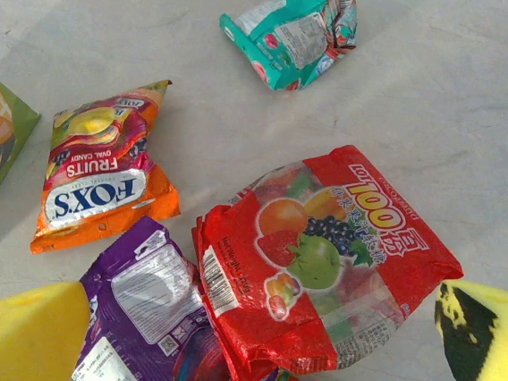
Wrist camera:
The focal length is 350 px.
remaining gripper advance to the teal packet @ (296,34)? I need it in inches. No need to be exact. 12 inches
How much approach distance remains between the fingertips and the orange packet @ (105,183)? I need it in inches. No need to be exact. 8 inches
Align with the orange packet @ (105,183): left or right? Left
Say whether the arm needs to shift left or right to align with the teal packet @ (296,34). Right
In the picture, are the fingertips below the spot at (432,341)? No
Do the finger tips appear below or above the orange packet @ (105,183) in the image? Below
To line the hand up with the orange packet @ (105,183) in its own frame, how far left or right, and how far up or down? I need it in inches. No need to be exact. Left 5 inches, down 3 inches
